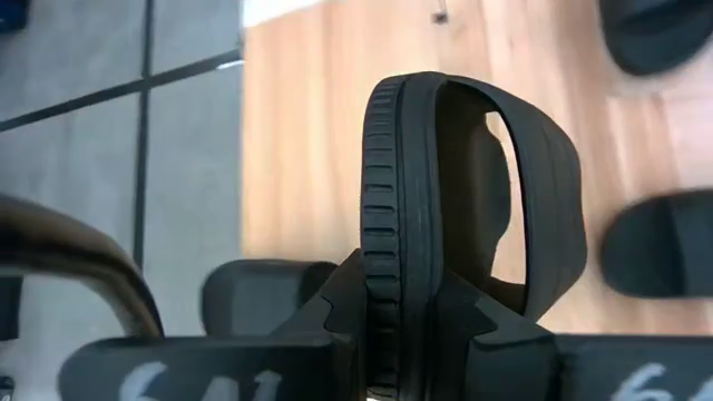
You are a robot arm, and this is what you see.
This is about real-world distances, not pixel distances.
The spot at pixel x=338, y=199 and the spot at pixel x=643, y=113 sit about 328 millimetres from each other.
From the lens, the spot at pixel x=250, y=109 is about 358 millimetres away.
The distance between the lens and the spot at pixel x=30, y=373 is 1897 millimetres.
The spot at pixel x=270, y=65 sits 356 millimetres from the camera.
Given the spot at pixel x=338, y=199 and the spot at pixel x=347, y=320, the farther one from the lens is the spot at pixel x=338, y=199.
